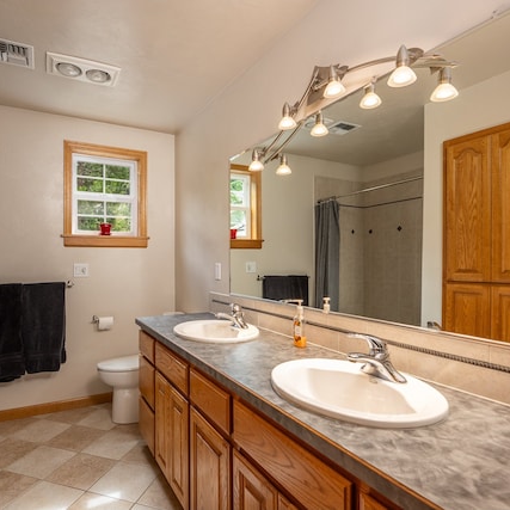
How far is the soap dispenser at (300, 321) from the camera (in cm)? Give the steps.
Endpoints: (300, 300), (300, 348)
Physical size ≈ 22.4 cm
Apparent size = 348 − 300 = 48 px
Focal length ≈ 340 px
Depth = focal length × physical size / apparent size = 340 × 22.4 / 48 = 158.7 cm
